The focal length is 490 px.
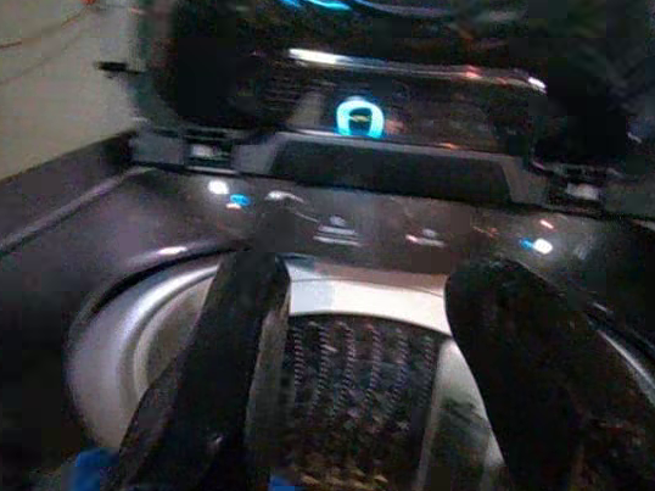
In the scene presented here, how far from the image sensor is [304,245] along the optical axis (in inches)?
18.63

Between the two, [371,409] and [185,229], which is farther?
[371,409]

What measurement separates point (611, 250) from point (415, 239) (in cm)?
16.3

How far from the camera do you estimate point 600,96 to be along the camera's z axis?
0.376 m

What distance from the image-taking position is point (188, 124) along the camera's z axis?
441 millimetres

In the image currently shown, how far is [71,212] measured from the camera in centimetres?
38.0

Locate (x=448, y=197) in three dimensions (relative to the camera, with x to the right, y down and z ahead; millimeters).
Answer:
(107, -42, 434)

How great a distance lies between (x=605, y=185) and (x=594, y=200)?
0.014 metres

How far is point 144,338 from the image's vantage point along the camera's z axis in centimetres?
42.6

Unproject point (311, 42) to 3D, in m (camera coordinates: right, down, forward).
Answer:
(-0.014, -0.169, 0.408)

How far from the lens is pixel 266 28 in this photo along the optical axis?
0.404 m

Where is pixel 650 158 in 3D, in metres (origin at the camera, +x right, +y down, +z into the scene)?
(0.259, -0.069, 0.389)

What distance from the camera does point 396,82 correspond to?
418 mm

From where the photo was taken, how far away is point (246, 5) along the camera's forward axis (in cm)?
39.6

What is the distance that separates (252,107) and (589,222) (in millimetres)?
304

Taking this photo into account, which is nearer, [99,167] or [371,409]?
[99,167]

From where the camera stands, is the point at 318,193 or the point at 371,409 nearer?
the point at 318,193

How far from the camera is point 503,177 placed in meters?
0.420

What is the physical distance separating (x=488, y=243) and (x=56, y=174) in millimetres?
361

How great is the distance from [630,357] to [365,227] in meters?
0.239

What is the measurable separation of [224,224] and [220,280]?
1.279 feet
